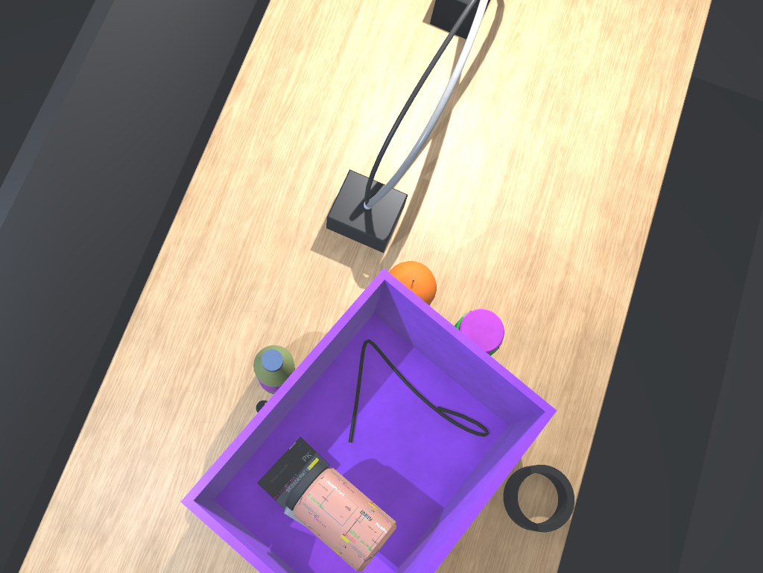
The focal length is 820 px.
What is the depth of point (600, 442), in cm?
211.8
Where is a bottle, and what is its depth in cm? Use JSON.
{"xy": [273, 367], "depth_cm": 114.0}
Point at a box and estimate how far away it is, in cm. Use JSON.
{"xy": [290, 471], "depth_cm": 122.6}
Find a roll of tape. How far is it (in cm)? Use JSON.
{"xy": [562, 494], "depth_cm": 125.4}
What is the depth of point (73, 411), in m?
1.328
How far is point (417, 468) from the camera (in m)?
1.271
